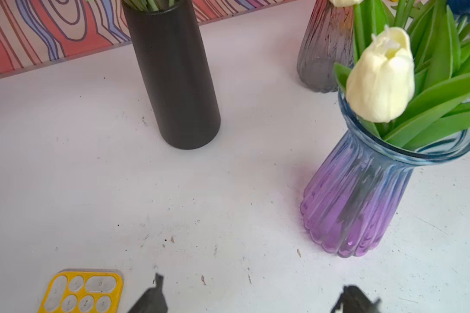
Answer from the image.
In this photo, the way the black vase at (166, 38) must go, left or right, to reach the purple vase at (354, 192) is right.
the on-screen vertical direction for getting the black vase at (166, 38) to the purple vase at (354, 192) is down
